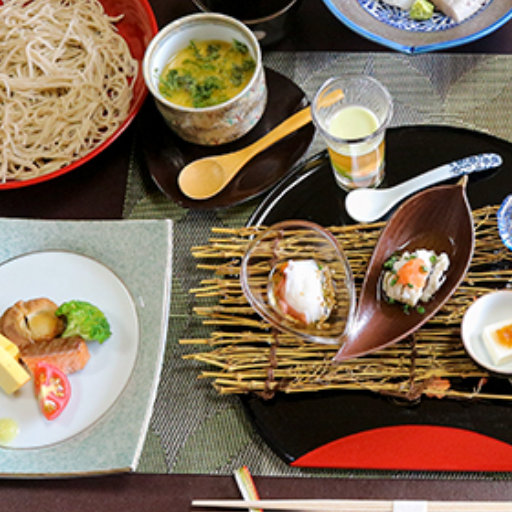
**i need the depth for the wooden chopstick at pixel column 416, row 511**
Along the camera's viewing axis, the wooden chopstick at pixel column 416, row 511 is 0.63 m out.

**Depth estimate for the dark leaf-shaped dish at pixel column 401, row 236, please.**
The camera sees the dark leaf-shaped dish at pixel column 401, row 236 at a depth of 0.68 m.

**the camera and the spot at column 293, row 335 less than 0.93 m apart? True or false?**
True.

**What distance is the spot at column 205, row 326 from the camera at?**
The spot at column 205, row 326 is at a depth of 0.67 m.

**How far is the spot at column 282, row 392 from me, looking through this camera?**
The distance between the lens and the spot at column 282, row 392 is 0.65 m.

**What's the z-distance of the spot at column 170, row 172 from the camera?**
The depth of the spot at column 170, row 172 is 0.70 m.

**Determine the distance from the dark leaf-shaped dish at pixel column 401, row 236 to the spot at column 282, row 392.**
The segment joining the dark leaf-shaped dish at pixel column 401, row 236 and the spot at column 282, row 392 has a length of 0.10 m.

